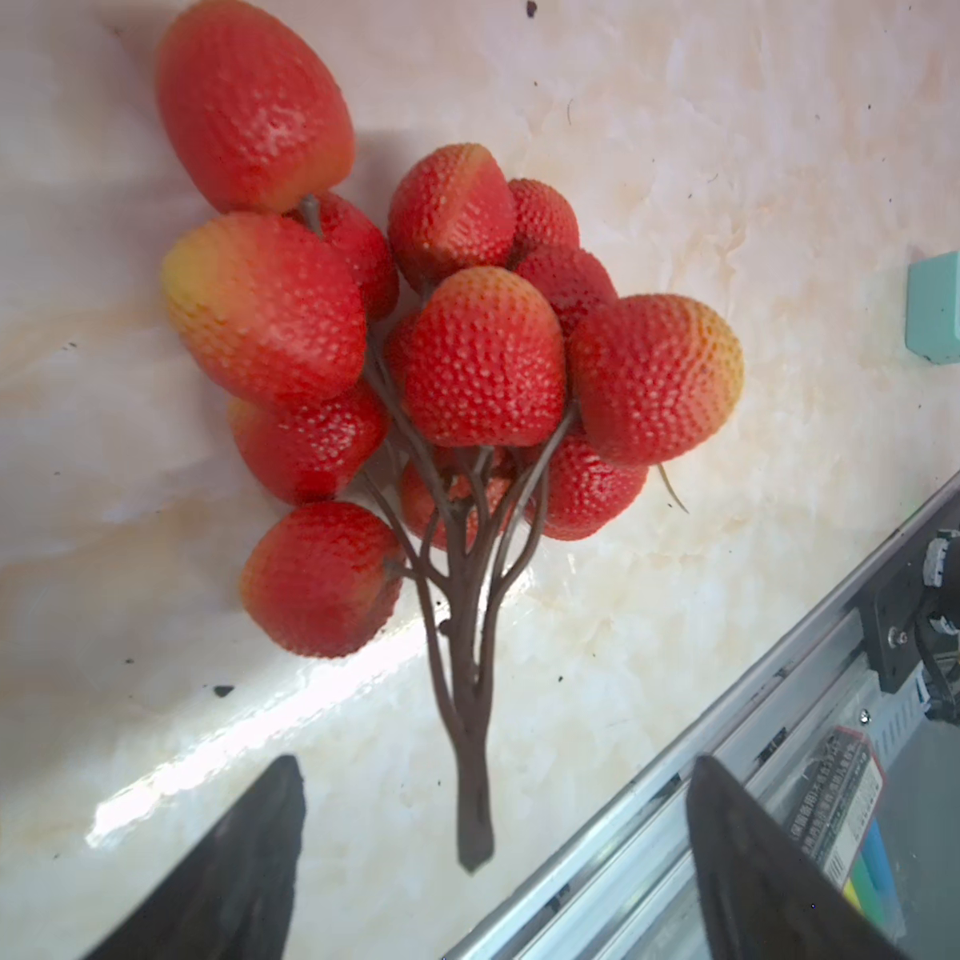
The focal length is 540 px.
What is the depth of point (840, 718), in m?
0.331
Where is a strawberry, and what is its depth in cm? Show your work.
Location: (322, 578)
Edges: (275, 525), (377, 632)
Apparent span = √((377 - 275)² + (632 - 525)²) = 148 px
Actual span ≈ 3.4 cm
Depth = focal length · actual span / apparent span = 540 · 3.4 / 148 = 12.4 cm
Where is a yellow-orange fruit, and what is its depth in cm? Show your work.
Location: (658, 362)
Edges: (578, 400), (740, 350)
Apparent span = √((740 - 578)² + (400 - 350)²) = 170 px
Actual span ≈ 3.6 cm
Depth = focal length · actual span / apparent span = 540 · 3.6 / 170 = 11.4 cm
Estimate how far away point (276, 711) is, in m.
0.158
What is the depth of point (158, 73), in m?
0.110
